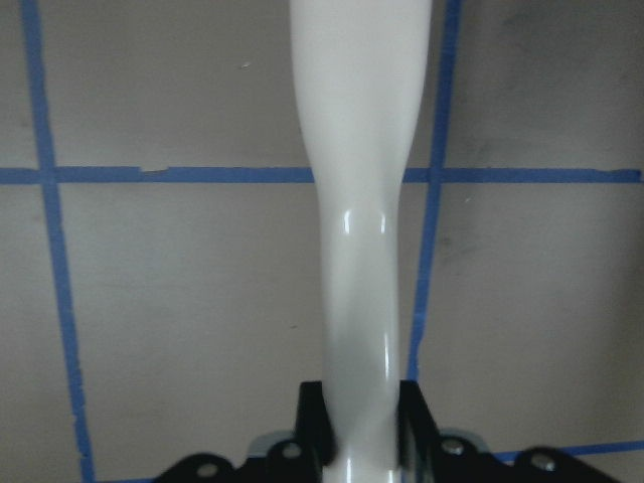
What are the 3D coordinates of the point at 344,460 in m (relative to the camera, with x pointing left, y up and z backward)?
(-0.005, -0.066, -0.139)

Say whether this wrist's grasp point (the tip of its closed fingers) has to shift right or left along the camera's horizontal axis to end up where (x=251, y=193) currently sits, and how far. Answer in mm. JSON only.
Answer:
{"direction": "left", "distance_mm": 61}

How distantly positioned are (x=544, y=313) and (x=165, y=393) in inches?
11.44

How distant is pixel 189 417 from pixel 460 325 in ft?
0.701

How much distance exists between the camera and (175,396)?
13.35 inches

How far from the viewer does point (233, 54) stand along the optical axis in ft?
0.904

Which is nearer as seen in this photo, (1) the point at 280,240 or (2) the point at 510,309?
(1) the point at 280,240

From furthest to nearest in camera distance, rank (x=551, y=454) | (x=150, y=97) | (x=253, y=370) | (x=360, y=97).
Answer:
(x=253, y=370), (x=150, y=97), (x=360, y=97), (x=551, y=454)

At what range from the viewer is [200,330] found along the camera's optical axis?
32.6cm

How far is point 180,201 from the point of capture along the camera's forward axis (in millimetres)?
297

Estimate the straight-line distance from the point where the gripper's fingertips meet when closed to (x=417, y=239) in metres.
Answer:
0.184

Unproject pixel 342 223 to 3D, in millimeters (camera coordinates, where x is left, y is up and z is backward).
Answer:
(-4, 4, -136)

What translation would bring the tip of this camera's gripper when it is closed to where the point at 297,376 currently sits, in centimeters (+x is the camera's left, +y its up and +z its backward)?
(3.4, -4.3, -18.7)

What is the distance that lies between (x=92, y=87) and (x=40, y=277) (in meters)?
0.127

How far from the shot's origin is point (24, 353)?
1.032 ft

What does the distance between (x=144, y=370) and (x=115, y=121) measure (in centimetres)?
17.2

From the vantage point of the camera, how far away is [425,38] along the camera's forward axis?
13.9 cm

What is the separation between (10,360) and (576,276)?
1.341 feet

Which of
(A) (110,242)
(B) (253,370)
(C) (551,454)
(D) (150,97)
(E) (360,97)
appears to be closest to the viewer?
(C) (551,454)

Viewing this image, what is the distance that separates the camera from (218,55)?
0.275 m

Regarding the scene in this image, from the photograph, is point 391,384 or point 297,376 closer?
point 391,384

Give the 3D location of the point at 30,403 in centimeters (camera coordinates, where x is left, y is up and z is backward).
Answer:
(21.0, -11.6, -32.6)

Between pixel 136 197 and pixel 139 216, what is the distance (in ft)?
0.041

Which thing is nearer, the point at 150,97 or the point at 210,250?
the point at 150,97

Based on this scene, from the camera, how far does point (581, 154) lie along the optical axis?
0.322m

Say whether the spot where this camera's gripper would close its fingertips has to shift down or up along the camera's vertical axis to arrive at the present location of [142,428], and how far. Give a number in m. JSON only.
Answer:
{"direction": "down", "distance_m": 0.080}

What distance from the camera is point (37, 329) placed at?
0.310 metres
